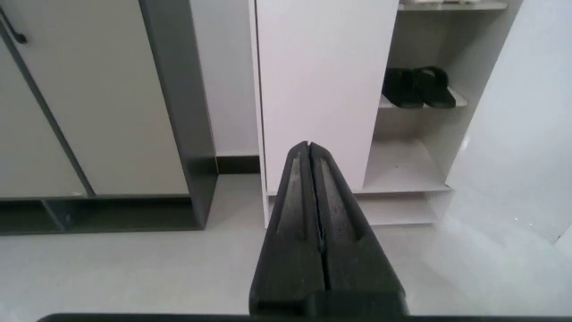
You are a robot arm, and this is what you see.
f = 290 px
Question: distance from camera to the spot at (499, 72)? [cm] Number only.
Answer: 54.5

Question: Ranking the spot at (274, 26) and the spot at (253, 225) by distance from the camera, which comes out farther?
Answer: spot at (253, 225)

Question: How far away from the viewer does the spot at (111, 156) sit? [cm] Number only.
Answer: 63.8

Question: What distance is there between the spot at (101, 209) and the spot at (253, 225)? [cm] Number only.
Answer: 41.5

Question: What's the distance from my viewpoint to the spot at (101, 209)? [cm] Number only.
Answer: 81.6

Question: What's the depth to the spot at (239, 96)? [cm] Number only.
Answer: 83.4

